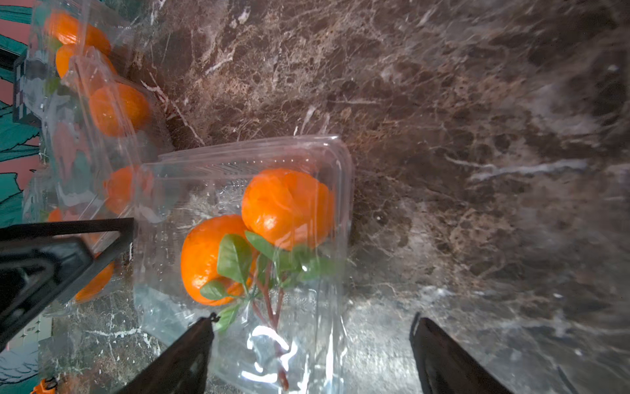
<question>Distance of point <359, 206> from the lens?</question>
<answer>Roughly 163 mm from the viewpoint.</answer>
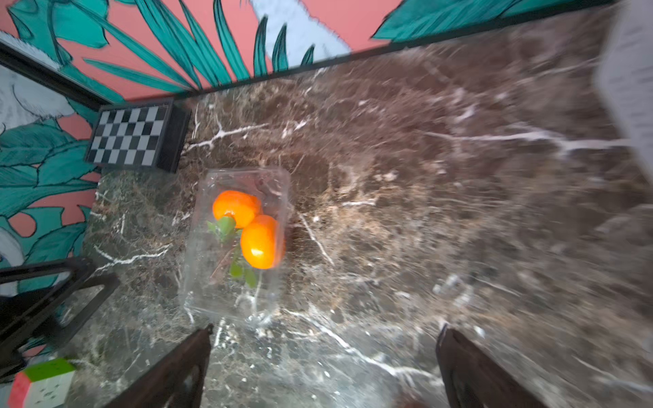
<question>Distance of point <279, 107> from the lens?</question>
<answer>Roughly 378 mm from the viewpoint.</answer>
